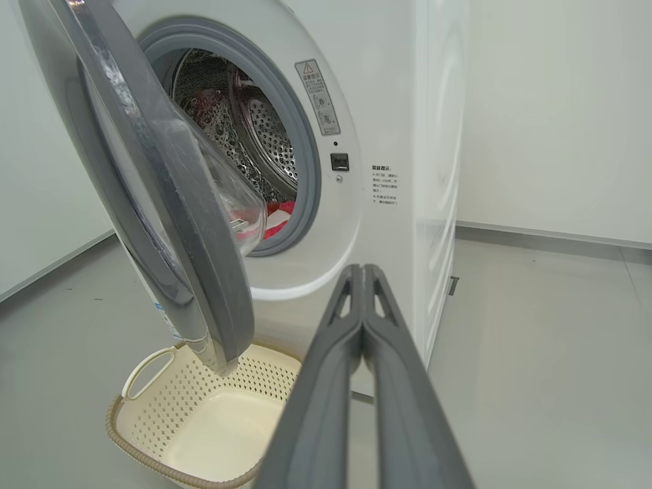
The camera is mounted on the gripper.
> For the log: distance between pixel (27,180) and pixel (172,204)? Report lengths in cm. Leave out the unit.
116.6
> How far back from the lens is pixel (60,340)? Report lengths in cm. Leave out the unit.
89.3
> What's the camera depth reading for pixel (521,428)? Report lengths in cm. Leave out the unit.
54.2
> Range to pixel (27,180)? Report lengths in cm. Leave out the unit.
105.1
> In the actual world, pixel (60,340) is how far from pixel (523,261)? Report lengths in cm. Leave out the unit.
130.2
